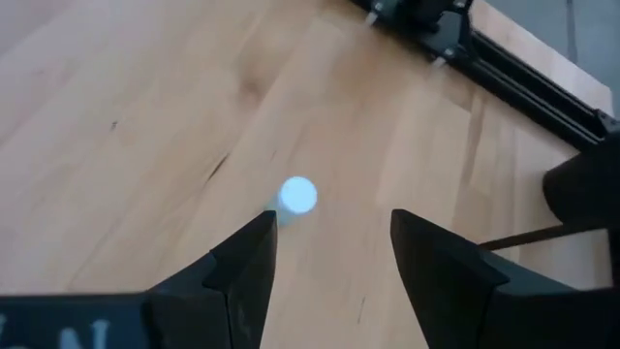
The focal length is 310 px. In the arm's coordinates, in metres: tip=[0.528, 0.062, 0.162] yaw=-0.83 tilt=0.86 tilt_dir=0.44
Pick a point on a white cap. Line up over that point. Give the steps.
White cap: pixel (297, 190)
Spot straight below the gripper: (255, 279)
Error right in the image ≈ 0.014 m
Error up in the image ≈ 0.056 m
Image right, in the arm's axes = (cos(yaw), sin(yaw)) = (cos(-0.83), sin(-0.83)) = (0.675, -0.738)
Image up, in the arm's axes = (-sin(yaw), cos(yaw)) = (0.738, 0.675)
Move = error right × image right + error up × image up = 0.014 × (0.675, -0.738) + 0.056 × (0.738, 0.675) = (0.051, 0.027) m
Target = tip + move = (0.528, 0.062) + (0.051, 0.027) = (0.579, 0.089) m
Length of the move = √(0.051² + 0.027²) = 0.058 m
Lined up before moving (within 0.02 m)? 0.058 ≥ 0.02, so no
